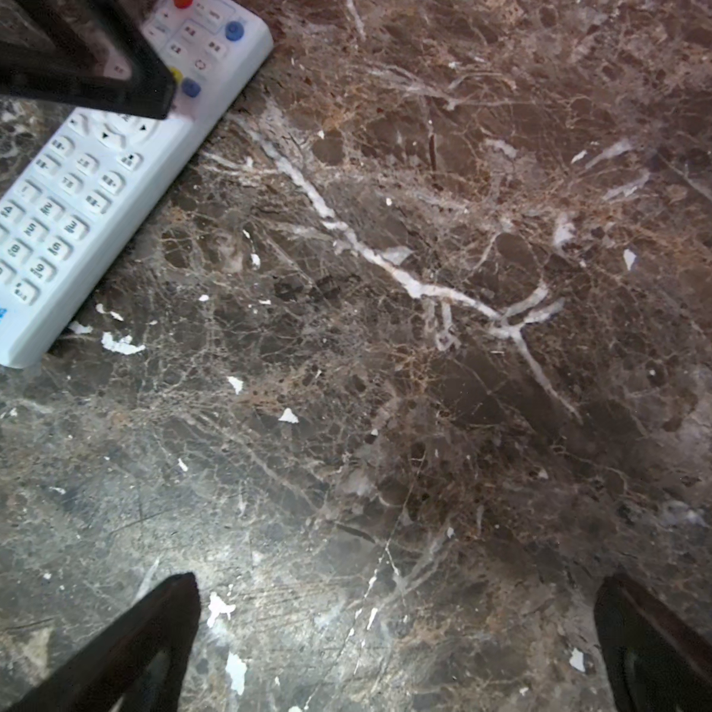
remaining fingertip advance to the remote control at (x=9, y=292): 11 centimetres.
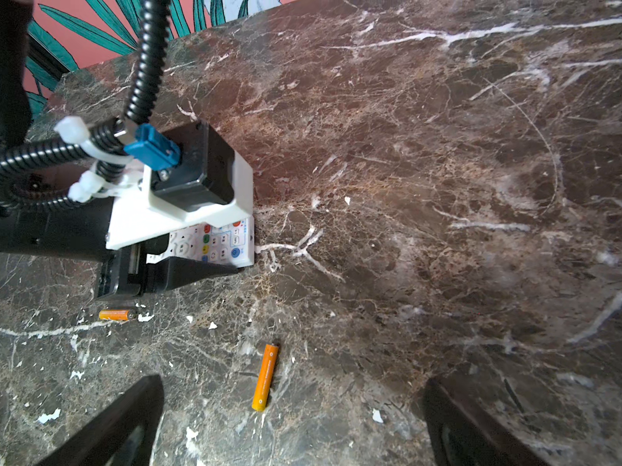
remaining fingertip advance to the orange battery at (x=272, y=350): 9 centimetres.
